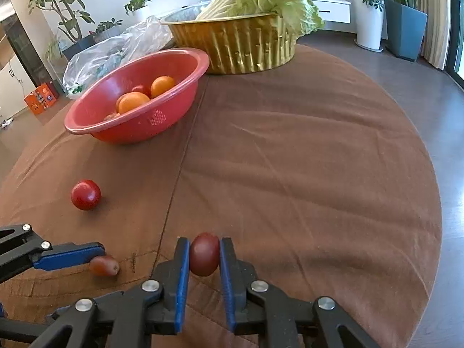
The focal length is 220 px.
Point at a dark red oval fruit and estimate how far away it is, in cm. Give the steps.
Position in the image: (205, 248)
Edge pixels: (204, 232), (204, 276)
Size in pixels = 276 - 232 = 44 px
Physical size ≈ 2.5 cm
Depth = focal length * physical size / size in pixels = 220 * 2.5 / 44 = 12.5 cm
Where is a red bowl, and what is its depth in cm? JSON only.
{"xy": [139, 124], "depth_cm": 20.5}
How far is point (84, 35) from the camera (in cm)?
177.0
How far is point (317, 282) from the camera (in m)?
0.114
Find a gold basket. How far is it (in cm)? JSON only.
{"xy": [253, 43], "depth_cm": 24.9}
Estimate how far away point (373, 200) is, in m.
0.133
